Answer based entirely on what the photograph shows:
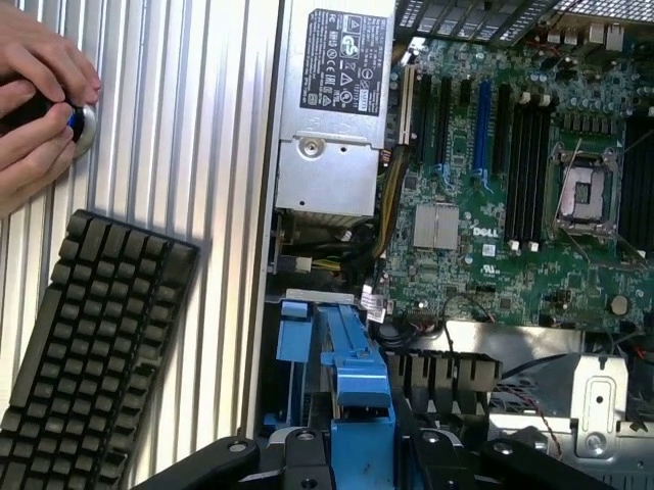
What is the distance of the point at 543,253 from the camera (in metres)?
0.410

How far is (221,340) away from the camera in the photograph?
41.4cm

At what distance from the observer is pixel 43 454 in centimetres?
36.9

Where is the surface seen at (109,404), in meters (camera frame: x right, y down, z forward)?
(-0.201, 0.144, 0.369)

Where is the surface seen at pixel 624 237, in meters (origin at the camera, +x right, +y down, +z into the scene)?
(0.308, -0.013, 0.411)

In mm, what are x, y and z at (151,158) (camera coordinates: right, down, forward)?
(-179, -93, 410)

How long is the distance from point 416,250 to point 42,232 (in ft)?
1.237

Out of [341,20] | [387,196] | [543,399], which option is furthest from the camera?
[543,399]

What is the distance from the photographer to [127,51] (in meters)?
0.408

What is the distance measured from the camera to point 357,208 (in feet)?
0.828

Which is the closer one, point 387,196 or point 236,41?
point 387,196

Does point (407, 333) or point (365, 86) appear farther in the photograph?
point (407, 333)

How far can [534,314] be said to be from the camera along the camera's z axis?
408 millimetres

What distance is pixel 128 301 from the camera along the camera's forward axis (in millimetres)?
371

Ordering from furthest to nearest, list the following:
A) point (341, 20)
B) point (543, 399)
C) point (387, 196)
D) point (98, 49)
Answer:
1. point (98, 49)
2. point (543, 399)
3. point (387, 196)
4. point (341, 20)

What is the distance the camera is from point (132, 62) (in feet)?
1.341

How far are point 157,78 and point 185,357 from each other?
0.290 metres

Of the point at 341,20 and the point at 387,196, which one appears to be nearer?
the point at 341,20

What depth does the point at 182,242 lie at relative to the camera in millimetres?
388

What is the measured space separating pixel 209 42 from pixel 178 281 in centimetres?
24.8

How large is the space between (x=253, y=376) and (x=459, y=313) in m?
0.240

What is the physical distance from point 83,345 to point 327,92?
31.8cm

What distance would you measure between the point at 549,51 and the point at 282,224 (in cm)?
33.9
